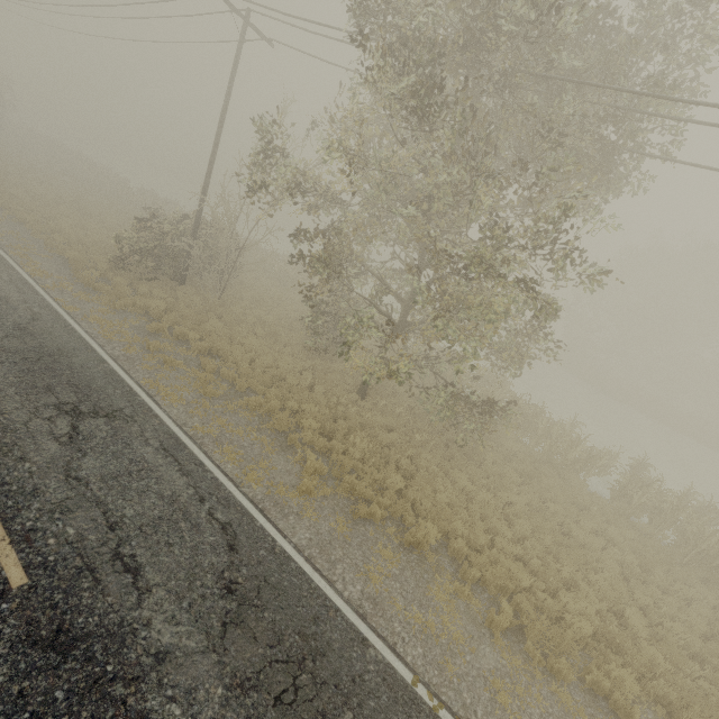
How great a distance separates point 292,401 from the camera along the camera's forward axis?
476 inches

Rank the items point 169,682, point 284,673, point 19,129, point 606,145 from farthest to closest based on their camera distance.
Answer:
point 19,129 → point 606,145 → point 284,673 → point 169,682

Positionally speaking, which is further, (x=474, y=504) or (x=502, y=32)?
(x=474, y=504)

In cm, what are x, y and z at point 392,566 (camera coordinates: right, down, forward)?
(74, 464, 804)

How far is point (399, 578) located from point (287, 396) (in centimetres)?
684

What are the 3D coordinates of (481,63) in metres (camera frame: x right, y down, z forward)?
(2.69, -6.52, 7.92)

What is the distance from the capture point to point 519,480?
1288 cm

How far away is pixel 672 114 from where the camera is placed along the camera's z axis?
8008mm

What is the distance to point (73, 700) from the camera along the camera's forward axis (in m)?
4.36

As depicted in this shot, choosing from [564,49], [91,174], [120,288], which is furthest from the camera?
[91,174]

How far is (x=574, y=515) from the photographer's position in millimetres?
12188

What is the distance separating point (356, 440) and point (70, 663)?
7660 millimetres

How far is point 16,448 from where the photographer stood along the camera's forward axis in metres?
7.04

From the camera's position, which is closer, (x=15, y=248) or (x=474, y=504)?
(x=474, y=504)

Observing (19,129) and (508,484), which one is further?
(19,129)

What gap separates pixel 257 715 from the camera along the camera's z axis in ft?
16.0

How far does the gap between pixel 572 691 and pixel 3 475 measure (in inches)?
451

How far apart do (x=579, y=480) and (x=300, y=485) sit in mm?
11907

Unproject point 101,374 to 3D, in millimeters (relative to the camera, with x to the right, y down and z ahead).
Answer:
(-7205, 424, 10047)

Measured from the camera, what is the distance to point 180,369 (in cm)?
1205

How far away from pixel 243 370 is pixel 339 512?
628cm
